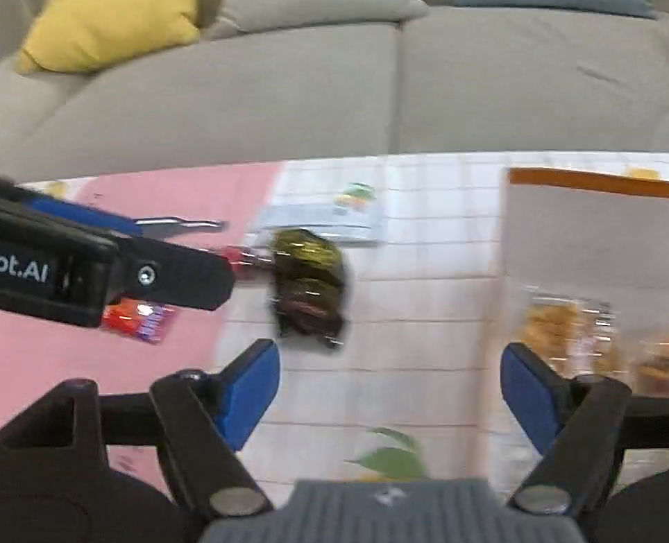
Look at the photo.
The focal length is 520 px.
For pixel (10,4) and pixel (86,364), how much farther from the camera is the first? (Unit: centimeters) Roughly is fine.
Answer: 186
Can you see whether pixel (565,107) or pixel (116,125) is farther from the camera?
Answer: pixel (116,125)
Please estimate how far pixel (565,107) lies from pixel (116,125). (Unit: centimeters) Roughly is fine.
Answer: 68
